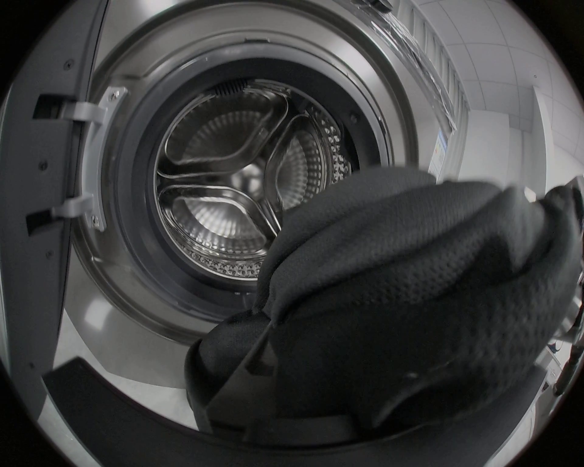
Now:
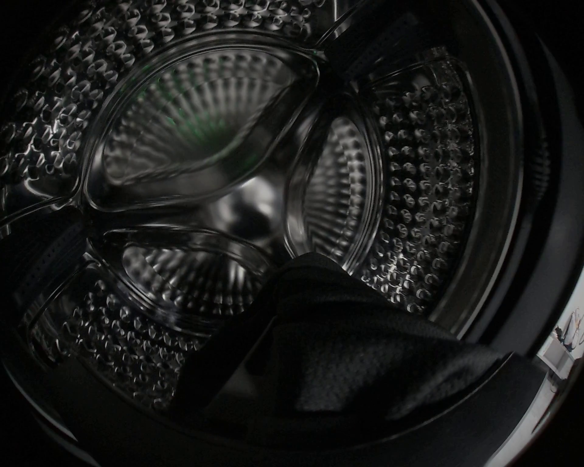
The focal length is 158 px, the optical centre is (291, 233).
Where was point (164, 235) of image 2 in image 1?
[200, 191]
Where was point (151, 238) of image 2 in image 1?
[193, 193]
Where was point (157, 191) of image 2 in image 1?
[200, 169]
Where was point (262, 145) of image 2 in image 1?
[253, 149]
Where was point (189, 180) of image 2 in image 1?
[217, 164]
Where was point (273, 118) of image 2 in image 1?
[259, 134]
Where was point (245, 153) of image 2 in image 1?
[245, 152]
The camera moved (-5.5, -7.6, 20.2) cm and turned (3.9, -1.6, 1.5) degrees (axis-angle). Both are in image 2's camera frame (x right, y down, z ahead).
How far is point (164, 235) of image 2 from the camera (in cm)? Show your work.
In image 1: (200, 191)
Lens distortion: too large to triangulate
Depth by eye ≈ 17.1 cm
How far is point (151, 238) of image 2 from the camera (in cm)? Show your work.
In image 1: (193, 193)
Lens distortion: too large to triangulate
Depth by eye ≈ 16.8 cm
